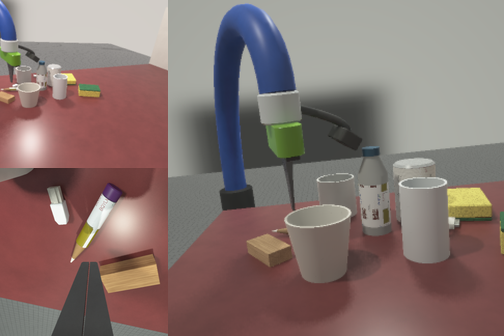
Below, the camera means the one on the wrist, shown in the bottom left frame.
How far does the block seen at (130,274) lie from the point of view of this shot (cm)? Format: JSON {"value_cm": 18}
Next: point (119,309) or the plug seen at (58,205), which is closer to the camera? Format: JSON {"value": "plug seen at (58,205)"}
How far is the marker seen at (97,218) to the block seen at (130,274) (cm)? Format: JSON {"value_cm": 9}
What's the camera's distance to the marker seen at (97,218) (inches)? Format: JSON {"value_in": 6}
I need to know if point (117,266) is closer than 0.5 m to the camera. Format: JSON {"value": true}
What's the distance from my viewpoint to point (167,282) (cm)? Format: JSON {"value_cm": 21}
